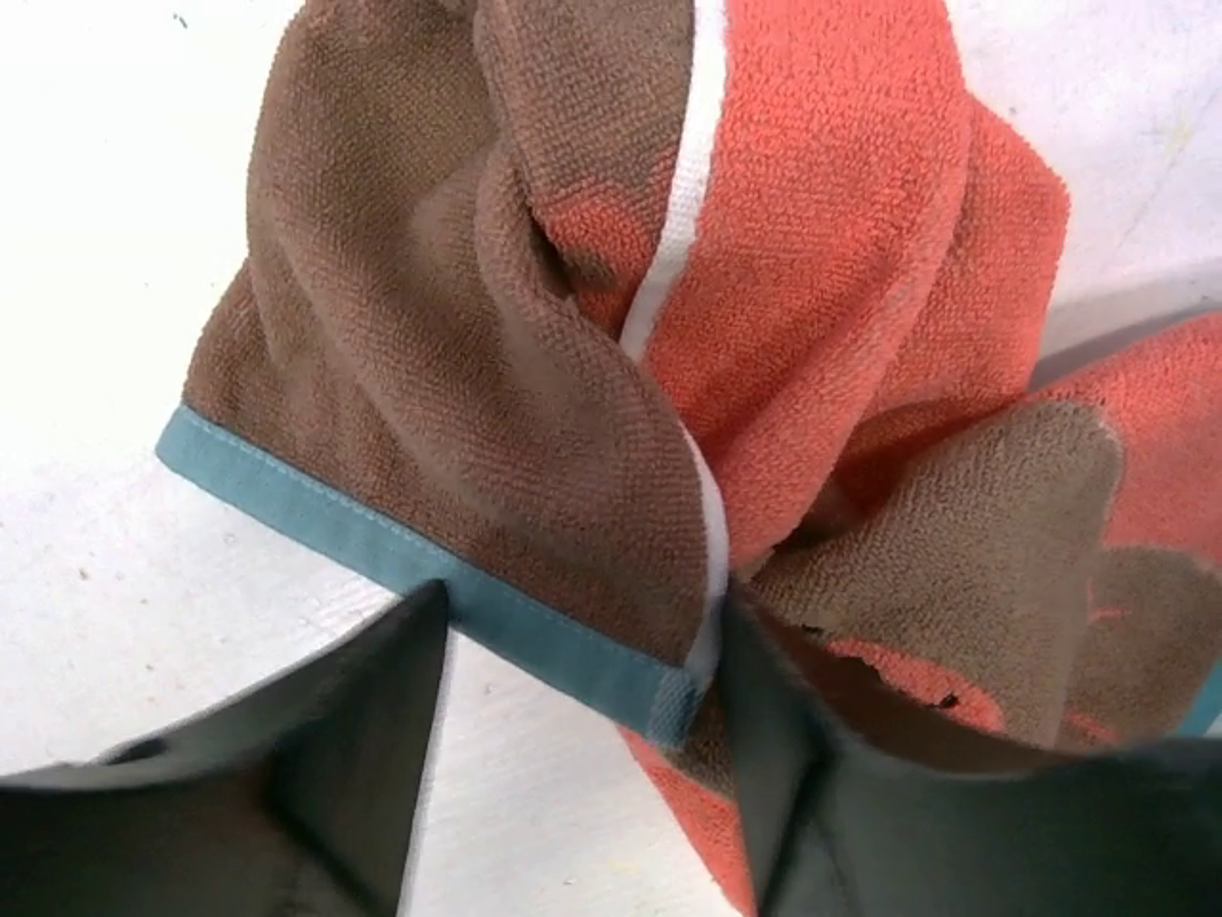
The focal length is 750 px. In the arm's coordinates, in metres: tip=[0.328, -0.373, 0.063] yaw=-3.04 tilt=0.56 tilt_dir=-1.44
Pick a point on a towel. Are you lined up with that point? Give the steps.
Towel: at (631, 304)
Where the gripper would land: (582, 587)
Offset right in the image ≈ 0.009 m
Offset up in the image ≈ 0.055 m
Image right, in the arm's axes = (cos(yaw), sin(yaw)) = (cos(-3.04), sin(-3.04)) = (-0.995, -0.101)
Image up, in the arm's axes = (-sin(yaw), cos(yaw)) = (0.101, -0.995)
Move = offset right * image right + offset up * image up = 0.009 * (-0.995, -0.101) + 0.055 * (0.101, -0.995) = (-0.003, -0.056) m
Goal = tip + move = (0.328, -0.373) + (-0.003, -0.056) = (0.325, -0.429) m
Length of the move = sqrt((-0.003)^2 + (-0.056)^2) = 0.056 m
Lined up (within 0.02 m)? 0.056 >= 0.02, so no
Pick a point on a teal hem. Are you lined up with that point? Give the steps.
Teal hem: at (652, 696)
Where the gripper would land: (582, 587)
Offset right in the image ≈ 0.014 m
Offset up in the image ≈ -0.011 m
Image right, in the arm's axes = (cos(yaw), sin(yaw)) = (cos(-3.04), sin(-3.04)) = (-0.995, -0.101)
Image up, in the arm's axes = (-sin(yaw), cos(yaw)) = (0.101, -0.995)
Move = offset right * image right + offset up * image up = 0.014 * (-0.995, -0.101) + (-0.011) * (0.101, -0.995) = (-0.015, 0.010) m
Goal = tip + move = (0.328, -0.373) + (-0.015, 0.010) = (0.313, -0.363) m
Length of the move = sqrt((-0.015)^2 + 0.010^2) = 0.018 m
Lined up (within 0.02 m)? 0.018 < 0.02, so yes
